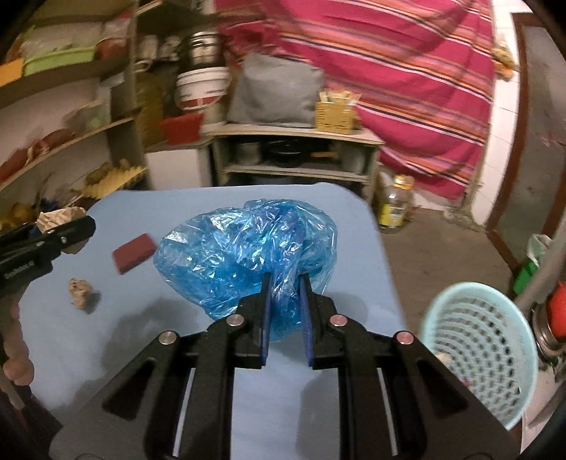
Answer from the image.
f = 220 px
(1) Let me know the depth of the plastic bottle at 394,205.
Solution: approx. 1.13 meters
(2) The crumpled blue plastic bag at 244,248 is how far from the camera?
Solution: approx. 0.13 meters
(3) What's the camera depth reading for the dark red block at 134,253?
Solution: approx. 0.32 meters
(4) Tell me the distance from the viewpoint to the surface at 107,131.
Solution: approx. 0.79 meters
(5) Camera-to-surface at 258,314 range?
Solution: approx. 0.08 meters
